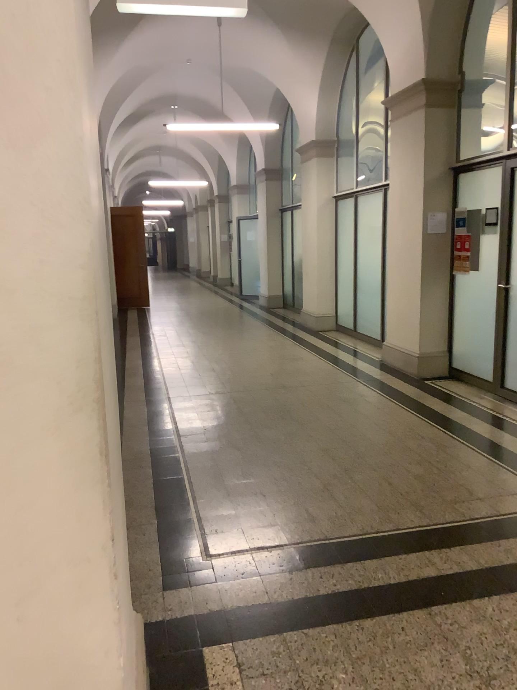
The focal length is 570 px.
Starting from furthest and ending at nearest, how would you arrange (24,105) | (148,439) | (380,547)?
(148,439)
(380,547)
(24,105)

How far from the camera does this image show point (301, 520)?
311 centimetres

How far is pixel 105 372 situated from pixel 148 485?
8.57 feet

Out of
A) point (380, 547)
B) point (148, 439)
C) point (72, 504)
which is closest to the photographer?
point (72, 504)

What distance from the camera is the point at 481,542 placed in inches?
112

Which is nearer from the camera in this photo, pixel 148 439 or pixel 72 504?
pixel 72 504

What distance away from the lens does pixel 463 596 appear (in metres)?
2.43

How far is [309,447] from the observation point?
13.7ft

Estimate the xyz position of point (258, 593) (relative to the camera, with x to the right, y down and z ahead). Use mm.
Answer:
(5, 1102, 2473)

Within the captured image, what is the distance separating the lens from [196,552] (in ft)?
9.16

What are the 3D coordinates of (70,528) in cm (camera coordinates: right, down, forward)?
(-36, 37, 111)

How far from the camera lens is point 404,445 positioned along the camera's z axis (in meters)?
4.18

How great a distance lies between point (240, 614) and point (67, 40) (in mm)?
2138

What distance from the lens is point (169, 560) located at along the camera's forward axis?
272 centimetres

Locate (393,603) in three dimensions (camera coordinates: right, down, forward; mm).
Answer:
(563, 1103, 2377)

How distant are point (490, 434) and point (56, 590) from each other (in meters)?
3.86

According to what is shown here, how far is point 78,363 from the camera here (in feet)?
3.50

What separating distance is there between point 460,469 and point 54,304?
3.30 metres

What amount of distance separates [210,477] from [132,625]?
7.15ft

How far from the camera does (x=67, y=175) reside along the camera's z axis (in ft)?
3.29

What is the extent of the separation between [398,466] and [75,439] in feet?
10.1

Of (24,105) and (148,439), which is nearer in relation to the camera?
(24,105)
